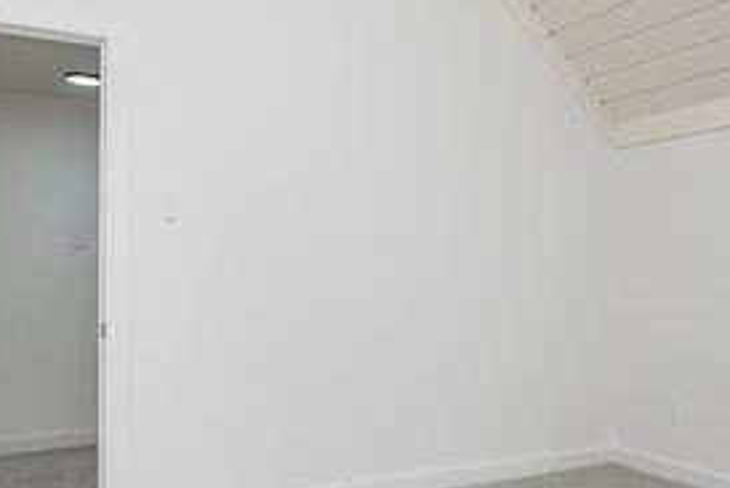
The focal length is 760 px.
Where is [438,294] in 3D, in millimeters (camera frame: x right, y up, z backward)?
(362, -245, -3678)

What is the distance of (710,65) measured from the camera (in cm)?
341

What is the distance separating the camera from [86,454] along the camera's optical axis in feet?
14.7

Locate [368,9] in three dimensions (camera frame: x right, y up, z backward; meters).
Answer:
(0.02, 1.09, -3.50)

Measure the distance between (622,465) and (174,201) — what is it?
2747mm

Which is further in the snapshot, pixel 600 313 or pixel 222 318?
pixel 600 313

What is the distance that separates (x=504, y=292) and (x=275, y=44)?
65.8 inches

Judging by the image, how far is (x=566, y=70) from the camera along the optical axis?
3.97m

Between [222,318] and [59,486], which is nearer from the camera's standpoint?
[222,318]

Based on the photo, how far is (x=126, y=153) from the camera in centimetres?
296

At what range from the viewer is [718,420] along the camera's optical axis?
11.8 ft

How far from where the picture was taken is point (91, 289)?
15.8 feet

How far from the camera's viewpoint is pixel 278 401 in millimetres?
3301

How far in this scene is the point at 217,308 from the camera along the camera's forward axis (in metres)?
3.16

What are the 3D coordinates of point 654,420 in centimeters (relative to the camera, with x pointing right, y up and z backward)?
(152, -92, -393)

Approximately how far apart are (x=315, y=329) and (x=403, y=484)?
865 mm

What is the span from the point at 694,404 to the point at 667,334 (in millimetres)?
365

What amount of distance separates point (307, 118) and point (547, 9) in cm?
139

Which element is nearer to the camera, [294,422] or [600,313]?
[294,422]

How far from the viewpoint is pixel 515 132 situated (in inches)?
153

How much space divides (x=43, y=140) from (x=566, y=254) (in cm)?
319
